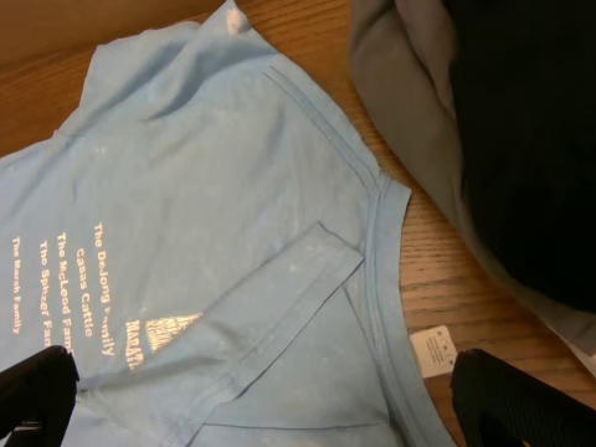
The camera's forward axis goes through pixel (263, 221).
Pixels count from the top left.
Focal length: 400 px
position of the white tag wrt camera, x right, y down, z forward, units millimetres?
104, 76, 245
